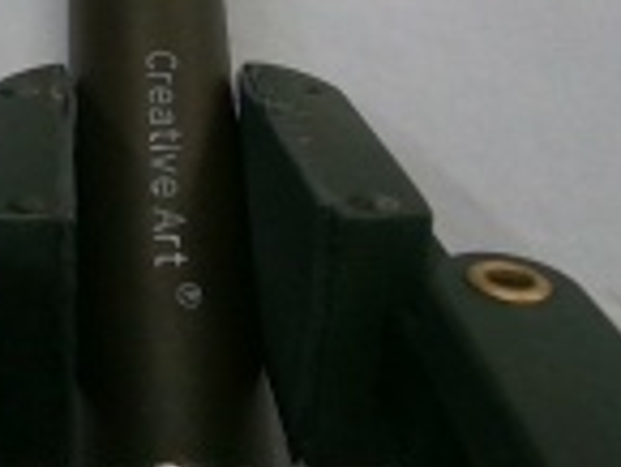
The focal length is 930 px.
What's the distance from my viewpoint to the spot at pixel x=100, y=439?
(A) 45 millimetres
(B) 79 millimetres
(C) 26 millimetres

B

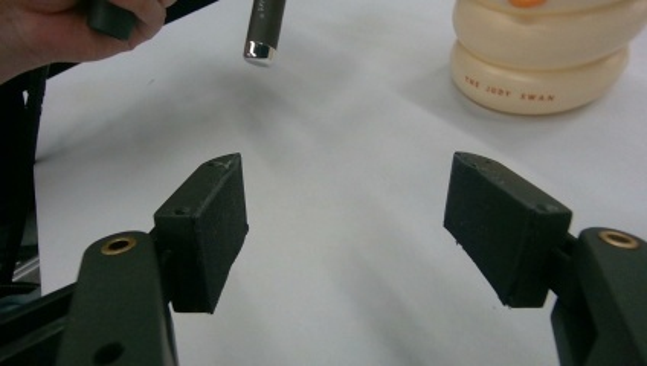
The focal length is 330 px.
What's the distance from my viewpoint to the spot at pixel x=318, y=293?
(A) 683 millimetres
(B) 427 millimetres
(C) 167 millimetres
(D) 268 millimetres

C

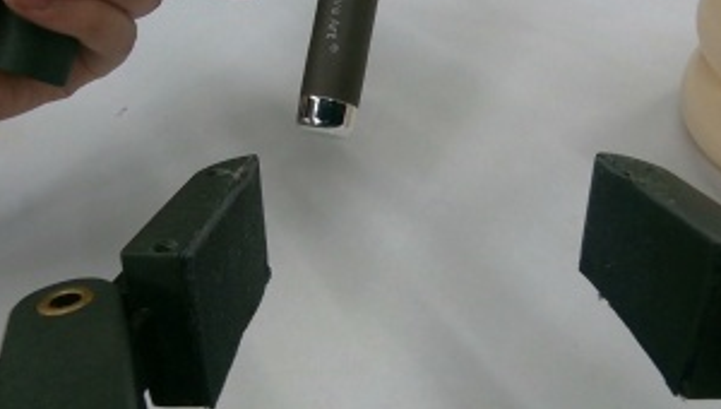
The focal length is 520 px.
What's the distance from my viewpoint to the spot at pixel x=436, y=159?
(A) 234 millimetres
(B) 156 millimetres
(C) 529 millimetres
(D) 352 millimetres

A

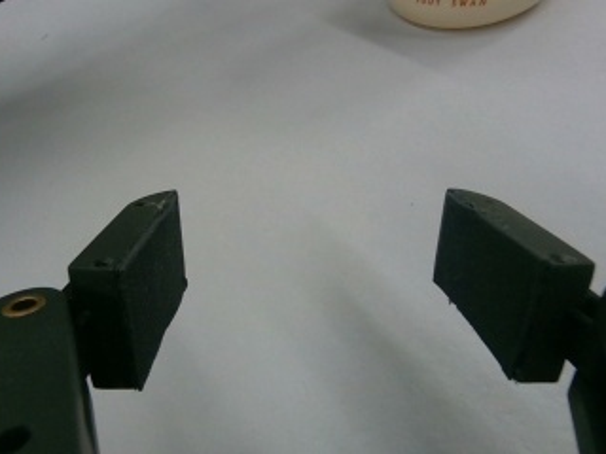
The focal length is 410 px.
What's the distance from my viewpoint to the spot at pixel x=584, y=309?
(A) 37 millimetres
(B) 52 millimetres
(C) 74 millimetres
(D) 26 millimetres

C

